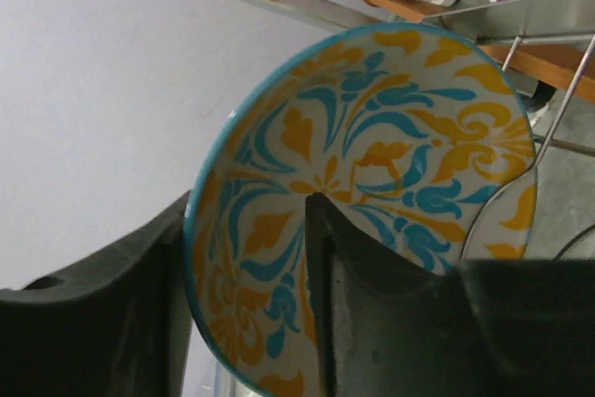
Query: Please say distance from gripper finger tip until the floral bowl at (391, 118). Answer in inches. Digits only.
Result: 2
